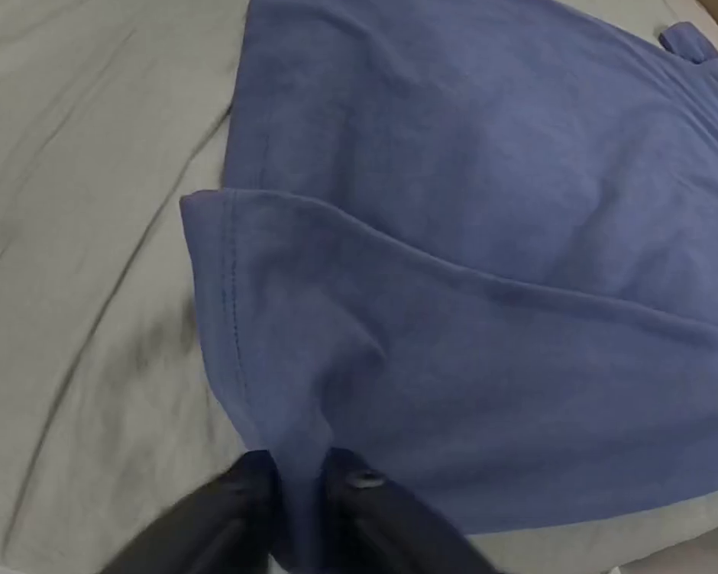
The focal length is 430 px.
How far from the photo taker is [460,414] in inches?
6.54

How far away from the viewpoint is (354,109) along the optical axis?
0.690ft

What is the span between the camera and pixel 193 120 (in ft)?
0.594

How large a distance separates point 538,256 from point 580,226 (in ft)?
0.139

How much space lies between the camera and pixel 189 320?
0.478ft

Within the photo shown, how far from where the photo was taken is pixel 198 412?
0.135 meters

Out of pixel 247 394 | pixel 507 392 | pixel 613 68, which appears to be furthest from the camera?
pixel 613 68

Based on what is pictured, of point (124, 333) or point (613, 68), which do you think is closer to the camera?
point (124, 333)

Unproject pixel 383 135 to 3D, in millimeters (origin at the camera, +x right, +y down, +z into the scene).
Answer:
(13, -75, 209)

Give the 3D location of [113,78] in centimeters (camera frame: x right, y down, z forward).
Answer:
(-12.3, -10.8, 18.1)

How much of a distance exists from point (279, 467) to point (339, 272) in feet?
0.288

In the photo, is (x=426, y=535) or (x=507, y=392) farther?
(x=507, y=392)

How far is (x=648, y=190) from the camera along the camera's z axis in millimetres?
259

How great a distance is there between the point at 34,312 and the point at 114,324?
0.112 ft

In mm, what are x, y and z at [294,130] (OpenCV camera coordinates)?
(-29, -73, 193)

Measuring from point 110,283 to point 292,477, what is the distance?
3.97 inches

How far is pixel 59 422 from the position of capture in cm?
11.9

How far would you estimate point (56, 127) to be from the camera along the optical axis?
16.2 centimetres

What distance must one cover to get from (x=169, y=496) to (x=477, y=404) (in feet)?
0.396

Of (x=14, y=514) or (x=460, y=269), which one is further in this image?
(x=460, y=269)

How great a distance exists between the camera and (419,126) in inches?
8.63

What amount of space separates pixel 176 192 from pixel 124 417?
0.091 metres

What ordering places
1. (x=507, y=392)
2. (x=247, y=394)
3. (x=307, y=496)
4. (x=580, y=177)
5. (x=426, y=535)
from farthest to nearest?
(x=580, y=177), (x=507, y=392), (x=247, y=394), (x=307, y=496), (x=426, y=535)
